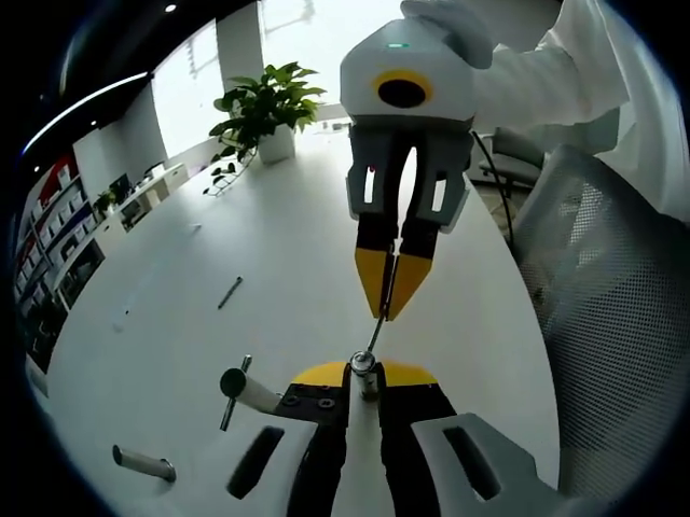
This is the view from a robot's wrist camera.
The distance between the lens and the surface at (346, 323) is 8.1 in.
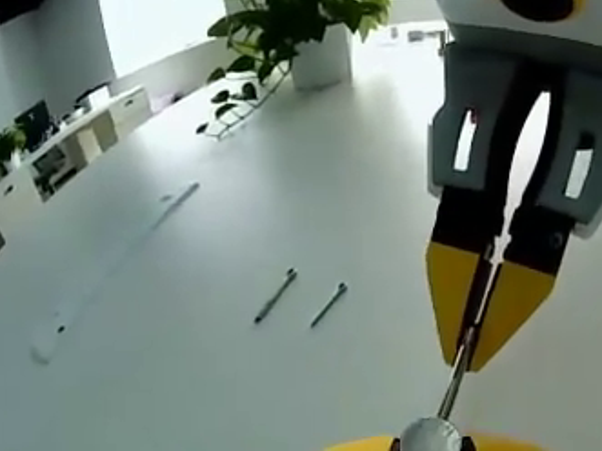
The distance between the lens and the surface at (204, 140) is 26.5 in.
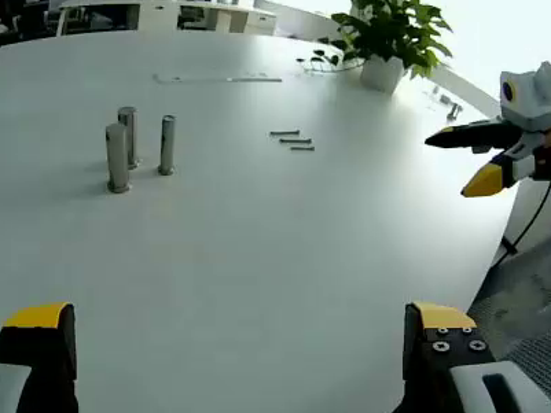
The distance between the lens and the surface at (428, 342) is 3.2 in.
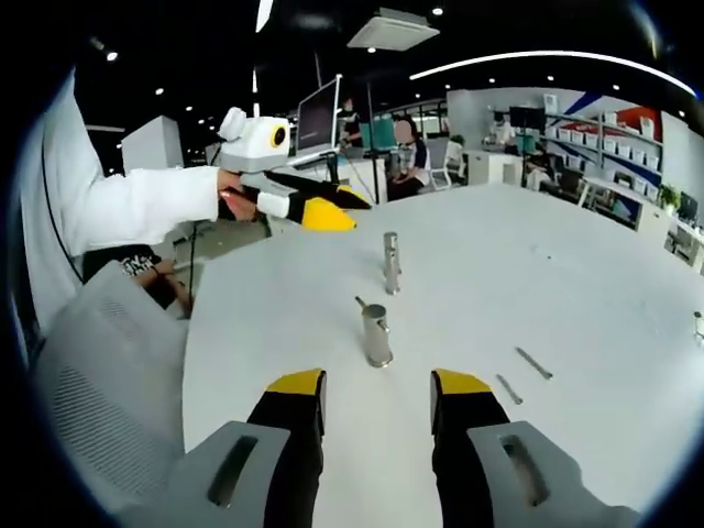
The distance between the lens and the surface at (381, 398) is 7.1 in.
